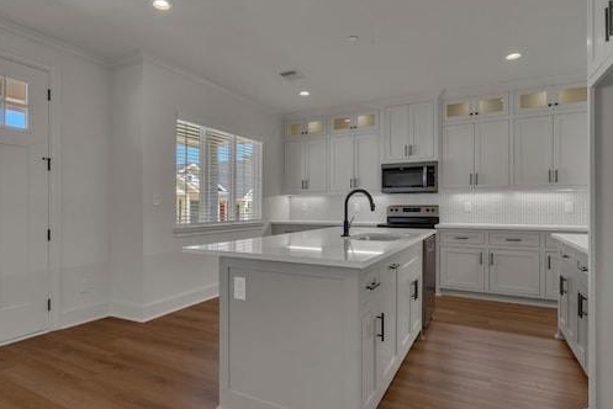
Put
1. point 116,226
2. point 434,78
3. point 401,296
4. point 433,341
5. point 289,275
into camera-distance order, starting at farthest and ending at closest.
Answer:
point 434,78
point 116,226
point 433,341
point 401,296
point 289,275

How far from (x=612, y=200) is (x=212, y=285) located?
3.95 metres

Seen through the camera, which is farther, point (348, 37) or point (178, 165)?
point (178, 165)

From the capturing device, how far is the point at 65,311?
3.43 metres

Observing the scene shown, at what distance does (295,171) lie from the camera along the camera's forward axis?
20.6 feet

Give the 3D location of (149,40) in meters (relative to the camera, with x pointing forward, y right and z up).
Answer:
(3.38, -1.47, 1.53)

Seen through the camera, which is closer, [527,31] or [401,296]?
[401,296]

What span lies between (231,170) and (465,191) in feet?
10.6

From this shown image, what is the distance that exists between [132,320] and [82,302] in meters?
0.54

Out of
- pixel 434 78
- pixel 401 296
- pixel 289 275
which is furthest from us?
pixel 434 78

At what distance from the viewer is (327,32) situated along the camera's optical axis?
3332mm

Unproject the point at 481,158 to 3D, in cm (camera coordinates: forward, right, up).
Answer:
(508, 229, 61)

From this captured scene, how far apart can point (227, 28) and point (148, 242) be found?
2.20m

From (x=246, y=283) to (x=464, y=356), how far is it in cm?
197

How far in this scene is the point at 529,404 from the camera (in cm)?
226

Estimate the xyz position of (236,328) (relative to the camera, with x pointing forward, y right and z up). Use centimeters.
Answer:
(203, -40, -69)

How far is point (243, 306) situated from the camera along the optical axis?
2003 mm

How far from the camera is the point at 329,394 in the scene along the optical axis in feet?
5.81

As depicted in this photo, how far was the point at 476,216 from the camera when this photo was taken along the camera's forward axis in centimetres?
536

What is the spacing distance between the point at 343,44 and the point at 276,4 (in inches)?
38.0

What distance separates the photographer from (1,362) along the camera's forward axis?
2605mm

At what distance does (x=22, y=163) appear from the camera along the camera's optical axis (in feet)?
10.2

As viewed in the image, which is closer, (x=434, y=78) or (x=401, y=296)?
(x=401, y=296)
